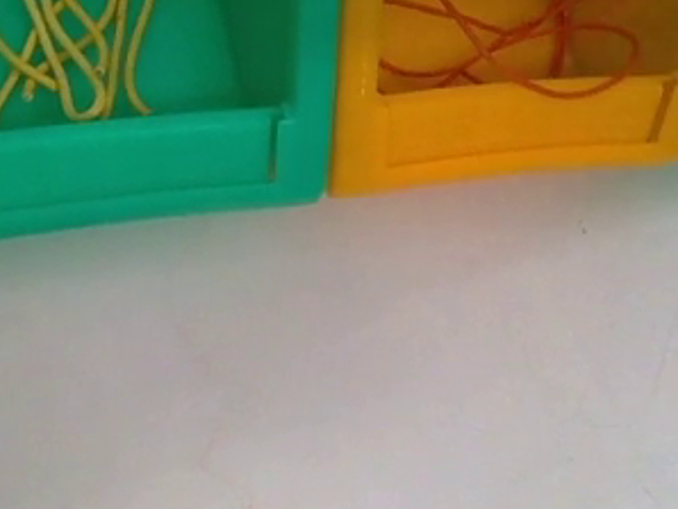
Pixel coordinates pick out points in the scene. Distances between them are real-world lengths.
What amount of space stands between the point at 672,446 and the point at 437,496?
0.08 meters

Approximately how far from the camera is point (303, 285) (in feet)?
0.89

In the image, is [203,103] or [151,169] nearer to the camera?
[151,169]

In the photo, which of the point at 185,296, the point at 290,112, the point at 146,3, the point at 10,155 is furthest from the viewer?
the point at 146,3

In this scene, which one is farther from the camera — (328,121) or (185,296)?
(185,296)

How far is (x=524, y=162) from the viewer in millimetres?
267

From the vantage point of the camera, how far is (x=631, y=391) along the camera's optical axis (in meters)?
0.29

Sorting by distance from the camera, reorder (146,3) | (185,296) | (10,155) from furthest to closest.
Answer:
(146,3)
(185,296)
(10,155)

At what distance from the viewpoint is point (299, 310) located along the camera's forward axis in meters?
0.27

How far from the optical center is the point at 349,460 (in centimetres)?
25.8

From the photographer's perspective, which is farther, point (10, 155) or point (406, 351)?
point (406, 351)

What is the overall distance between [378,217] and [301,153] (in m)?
0.06

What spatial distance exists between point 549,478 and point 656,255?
3.46 inches

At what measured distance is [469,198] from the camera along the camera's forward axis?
0.975 feet

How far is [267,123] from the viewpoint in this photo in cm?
23.1

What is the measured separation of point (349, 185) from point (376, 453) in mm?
78

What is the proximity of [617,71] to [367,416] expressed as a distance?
140mm

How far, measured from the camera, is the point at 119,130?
219 mm

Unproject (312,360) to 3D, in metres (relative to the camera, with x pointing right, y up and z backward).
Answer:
(-0.008, -0.031, -0.264)

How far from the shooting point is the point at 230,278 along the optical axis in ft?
0.87

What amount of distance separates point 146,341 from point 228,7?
10.9 centimetres

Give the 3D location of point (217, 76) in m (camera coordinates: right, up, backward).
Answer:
(-0.039, 0.056, -0.281)

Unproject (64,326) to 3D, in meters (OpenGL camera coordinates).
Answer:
(-0.077, -0.020, -0.245)
